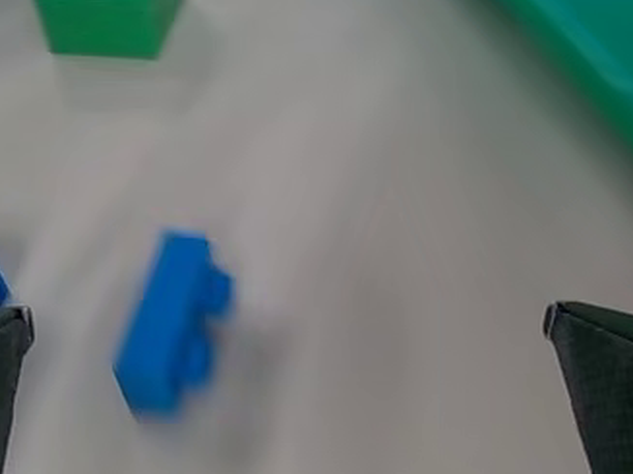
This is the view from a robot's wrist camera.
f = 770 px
Pixel (59, 192) and the small blue block located at (173, 320): which one is nearer to the camera? Answer in a sentence. The nearer to the camera, of pixel (59, 192) and the small blue block located at (173, 320), is the small blue block located at (173, 320).
Pixel (78, 353) and pixel (132, 51): which one is nearer to the camera? Answer in a sentence. The nearer to the camera, of pixel (78, 353) and pixel (132, 51), is pixel (78, 353).
Pixel (122, 374) and pixel (72, 45): which one is nearer to the camera? Answer in a sentence. The nearer to the camera, of pixel (122, 374) and pixel (72, 45), is pixel (122, 374).
Give the depth of pixel (200, 68) relative to the camera. I need it in cm. No need to be exact. Answer in a sentence. Pixel (200, 68) sits 21 cm from the camera.
Distance of pixel (78, 4) from camera < 30 cm? True or false? True.
dist pixel (132, 51) to the small blue block located at (173, 320), in cm? No need to be exact. Answer in a sentence. The distance separating pixel (132, 51) and the small blue block located at (173, 320) is roughly 10 cm.
How far off is pixel (78, 353) from pixel (122, 374), in cm? No need to be exact. Answer in a sentence. The segment joining pixel (122, 374) and pixel (78, 353) has a length of 2 cm.
